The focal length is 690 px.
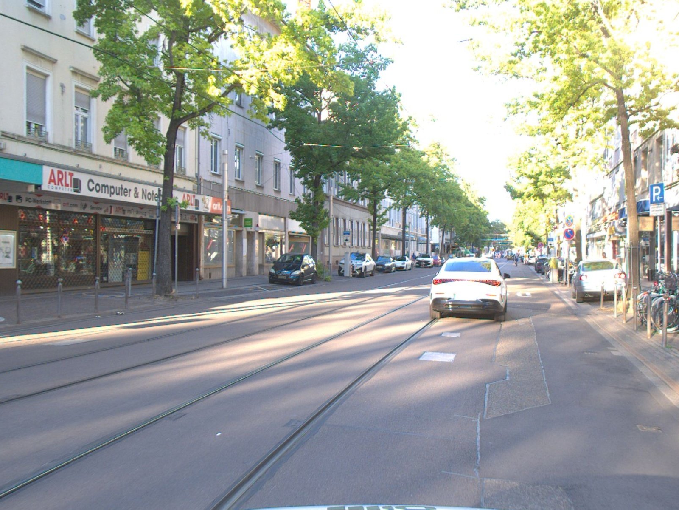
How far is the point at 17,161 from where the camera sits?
19.3 metres

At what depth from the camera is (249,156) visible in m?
41.9

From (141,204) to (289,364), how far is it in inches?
764

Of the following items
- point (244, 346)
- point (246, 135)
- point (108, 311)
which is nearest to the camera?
point (244, 346)

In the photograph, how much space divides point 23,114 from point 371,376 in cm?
1886

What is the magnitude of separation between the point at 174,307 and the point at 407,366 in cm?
1295

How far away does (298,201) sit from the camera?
42.9 metres

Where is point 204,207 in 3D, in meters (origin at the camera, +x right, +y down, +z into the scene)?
(-6.23, -2.09, 31.71)

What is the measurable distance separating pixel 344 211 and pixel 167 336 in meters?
52.6

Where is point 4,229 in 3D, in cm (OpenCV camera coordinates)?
(-1066, -78, 2191)

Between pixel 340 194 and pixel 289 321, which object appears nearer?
pixel 289 321

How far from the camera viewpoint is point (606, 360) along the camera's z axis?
33.9 feet

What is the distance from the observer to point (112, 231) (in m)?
27.8

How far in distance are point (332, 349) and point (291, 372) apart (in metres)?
2.45

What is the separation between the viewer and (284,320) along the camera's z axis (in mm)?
16302

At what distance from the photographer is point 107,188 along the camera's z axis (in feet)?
79.4

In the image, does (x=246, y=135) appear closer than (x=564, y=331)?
No

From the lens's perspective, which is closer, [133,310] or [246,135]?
[133,310]

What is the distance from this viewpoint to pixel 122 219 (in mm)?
28681

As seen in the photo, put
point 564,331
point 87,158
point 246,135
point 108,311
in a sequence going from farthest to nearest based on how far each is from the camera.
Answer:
point 246,135 → point 87,158 → point 108,311 → point 564,331

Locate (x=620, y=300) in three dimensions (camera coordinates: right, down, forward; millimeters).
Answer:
(8244, 1267, 20051)

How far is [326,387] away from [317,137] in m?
29.2

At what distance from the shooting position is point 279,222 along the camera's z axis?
156ft
